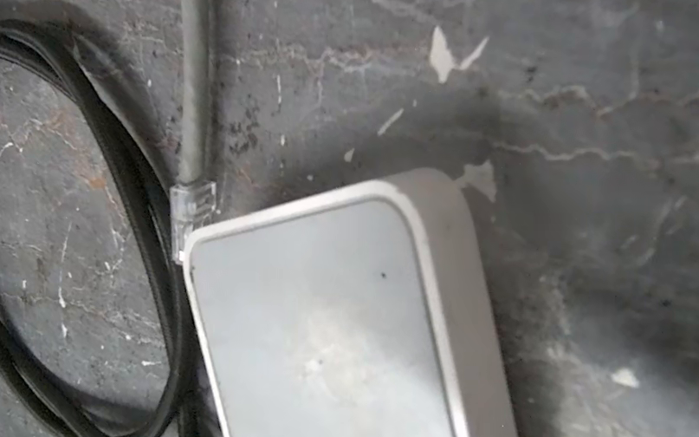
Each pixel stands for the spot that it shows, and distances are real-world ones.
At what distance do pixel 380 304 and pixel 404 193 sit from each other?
21 millimetres

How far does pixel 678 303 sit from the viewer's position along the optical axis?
0.11 meters

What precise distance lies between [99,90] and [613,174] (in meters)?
0.15

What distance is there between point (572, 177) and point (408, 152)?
3.4 centimetres

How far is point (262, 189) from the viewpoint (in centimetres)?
15.6

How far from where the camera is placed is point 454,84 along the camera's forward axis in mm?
122

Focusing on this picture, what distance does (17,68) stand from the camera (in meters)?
0.21

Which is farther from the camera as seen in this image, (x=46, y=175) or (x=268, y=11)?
(x=46, y=175)

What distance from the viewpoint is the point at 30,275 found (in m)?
0.23

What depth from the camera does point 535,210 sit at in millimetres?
118

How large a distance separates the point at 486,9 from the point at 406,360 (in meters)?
0.07

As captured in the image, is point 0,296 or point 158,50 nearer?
point 158,50

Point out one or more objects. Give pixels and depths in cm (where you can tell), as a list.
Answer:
- white switch [353,391]: 12.2 cm
- grey cable [193,12]

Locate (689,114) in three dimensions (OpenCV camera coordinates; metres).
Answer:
(0.056, -0.016, 0.102)

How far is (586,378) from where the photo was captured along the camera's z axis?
11.9cm

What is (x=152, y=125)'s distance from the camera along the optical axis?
174 mm

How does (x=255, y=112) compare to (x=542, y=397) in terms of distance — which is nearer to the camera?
(x=542, y=397)

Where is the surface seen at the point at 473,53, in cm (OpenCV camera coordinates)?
(2.4, -3.0, 11.9)
